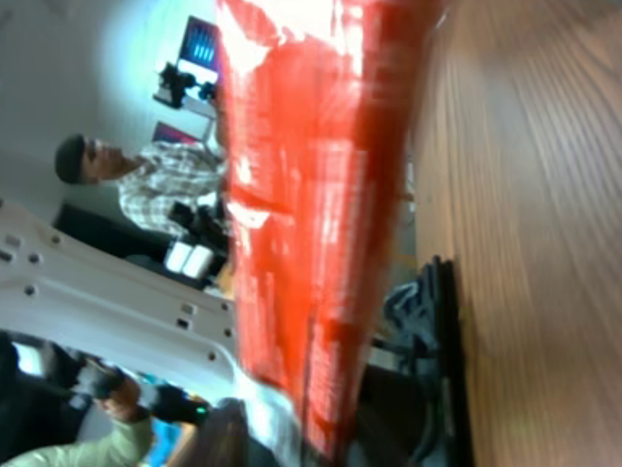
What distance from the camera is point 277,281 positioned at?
82mm

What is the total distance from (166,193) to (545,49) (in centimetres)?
189.0

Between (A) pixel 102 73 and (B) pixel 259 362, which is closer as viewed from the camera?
(B) pixel 259 362

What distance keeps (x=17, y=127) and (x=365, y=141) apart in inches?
198.07

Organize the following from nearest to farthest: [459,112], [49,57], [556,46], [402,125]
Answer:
[402,125]
[556,46]
[459,112]
[49,57]

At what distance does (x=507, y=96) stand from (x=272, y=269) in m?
0.482

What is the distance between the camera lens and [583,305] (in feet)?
1.083

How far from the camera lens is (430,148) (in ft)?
2.043

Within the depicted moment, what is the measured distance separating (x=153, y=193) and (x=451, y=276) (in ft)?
6.149

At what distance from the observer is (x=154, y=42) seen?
4.046 metres

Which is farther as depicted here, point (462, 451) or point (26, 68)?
point (26, 68)

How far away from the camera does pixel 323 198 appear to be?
0.232ft

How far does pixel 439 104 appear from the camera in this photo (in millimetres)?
643

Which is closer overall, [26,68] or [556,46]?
[556,46]

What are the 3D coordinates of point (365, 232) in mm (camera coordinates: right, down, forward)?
(7, 0, 70)

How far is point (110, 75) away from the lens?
4163 millimetres

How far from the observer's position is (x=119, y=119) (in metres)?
4.326

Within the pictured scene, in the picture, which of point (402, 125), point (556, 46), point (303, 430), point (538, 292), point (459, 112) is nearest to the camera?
point (402, 125)

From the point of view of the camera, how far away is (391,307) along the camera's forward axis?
1.644 ft

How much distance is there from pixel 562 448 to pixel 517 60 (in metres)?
0.356

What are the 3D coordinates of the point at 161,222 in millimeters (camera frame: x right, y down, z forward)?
(-632, -45, 2204)

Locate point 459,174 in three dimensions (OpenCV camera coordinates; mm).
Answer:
(151, -60, 538)

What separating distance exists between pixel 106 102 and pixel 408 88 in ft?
15.260
